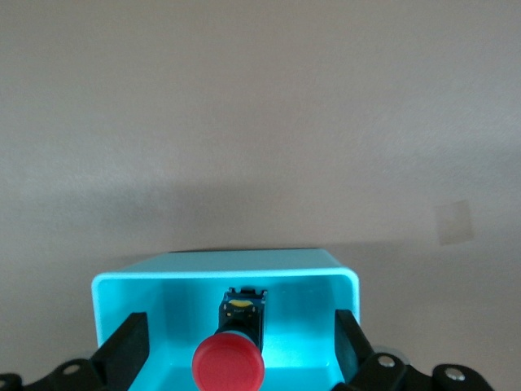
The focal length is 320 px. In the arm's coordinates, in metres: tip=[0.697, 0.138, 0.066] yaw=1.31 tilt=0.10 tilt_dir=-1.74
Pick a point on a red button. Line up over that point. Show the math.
Red button: pixel (229, 362)
Where the gripper would land: (258, 272)
Offset right in the picture ≈ -0.007 m
Offset up in the picture ≈ -0.020 m
Picture right, in the arm's axes = (cos(yaw), sin(yaw)) = (cos(1.31), sin(1.31)) = (0.258, 0.966)
Picture up, in the arm's axes = (-sin(yaw), cos(yaw)) = (-0.966, 0.258)
Move = offset right × picture right + offset up × picture up = -0.007 × (0.258, 0.966) + (-0.020) × (-0.966, 0.258) = (0.018, -0.012) m
Goal = tip + move = (0.697, 0.138) + (0.018, -0.012) = (0.715, 0.126) m
Distance to move = √(0.018² + (-0.012)²) = 0.022 m
Lined up already (within 0.02 m)? 0.022 ≥ 0.02, so no
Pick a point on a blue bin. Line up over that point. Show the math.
Blue bin: pixel (176, 287)
Where the gripper would land: (258, 272)
Offset right in the picture ≈ -0.063 m
Offset up in the picture ≈ -0.012 m
Picture right, in the arm's axes = (cos(yaw), sin(yaw)) = (cos(1.31), sin(1.31)) = (0.258, 0.966)
Picture up, in the arm's axes = (-sin(yaw), cos(yaw)) = (-0.966, 0.258)
Move = offset right × picture right + offset up × picture up = -0.063 × (0.258, 0.966) + (-0.012) × (-0.966, 0.258) = (-0.005, -0.064) m
Goal = tip + move = (0.697, 0.138) + (-0.005, -0.064) = (0.692, 0.074) m
Distance to move = √((-0.005)² + (-0.064)²) = 0.064 m
Lined up already (within 0.02 m)? 0.064 ≥ 0.02, so no
